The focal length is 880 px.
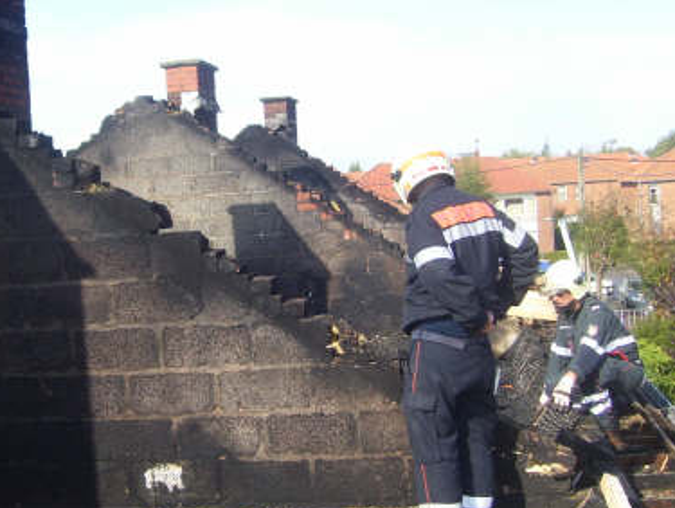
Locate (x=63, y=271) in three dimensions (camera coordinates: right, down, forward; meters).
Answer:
(-1.54, 0.10, 4.86)

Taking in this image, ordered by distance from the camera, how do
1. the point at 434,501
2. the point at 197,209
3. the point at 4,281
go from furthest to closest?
the point at 197,209, the point at 4,281, the point at 434,501

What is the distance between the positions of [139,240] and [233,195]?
5.00 m

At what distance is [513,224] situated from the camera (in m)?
4.74

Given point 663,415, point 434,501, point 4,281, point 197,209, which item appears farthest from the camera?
point 197,209

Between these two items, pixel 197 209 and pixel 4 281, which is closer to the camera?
pixel 4 281

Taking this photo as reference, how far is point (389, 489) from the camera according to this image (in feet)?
15.4

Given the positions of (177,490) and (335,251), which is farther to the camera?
(335,251)

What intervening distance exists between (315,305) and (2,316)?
17.0ft

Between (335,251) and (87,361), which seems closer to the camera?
(87,361)

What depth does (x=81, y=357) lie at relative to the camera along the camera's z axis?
487 centimetres

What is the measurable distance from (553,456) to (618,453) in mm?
1975

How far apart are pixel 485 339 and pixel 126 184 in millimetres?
6439

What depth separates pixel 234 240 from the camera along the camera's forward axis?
996cm

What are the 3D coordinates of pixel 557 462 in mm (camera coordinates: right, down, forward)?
(1145, 1091, 4744)

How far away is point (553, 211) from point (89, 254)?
198ft

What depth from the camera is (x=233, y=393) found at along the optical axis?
187 inches

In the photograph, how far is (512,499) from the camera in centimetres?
470

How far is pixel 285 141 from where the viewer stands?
12422mm

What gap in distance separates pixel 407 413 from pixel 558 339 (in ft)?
9.16

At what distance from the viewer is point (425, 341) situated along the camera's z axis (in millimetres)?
4284

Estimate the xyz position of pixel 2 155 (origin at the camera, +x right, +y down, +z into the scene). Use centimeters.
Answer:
(-190, -56, 488)

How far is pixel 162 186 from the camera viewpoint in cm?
976
